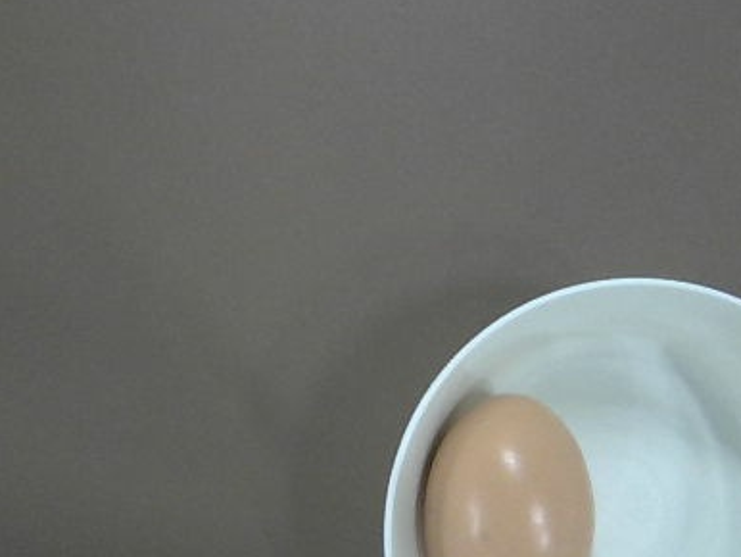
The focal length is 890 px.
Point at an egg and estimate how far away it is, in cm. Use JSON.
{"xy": [505, 519], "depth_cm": 21.1}
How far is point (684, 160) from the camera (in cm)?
25.9
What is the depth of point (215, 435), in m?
0.254
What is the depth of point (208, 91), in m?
0.267
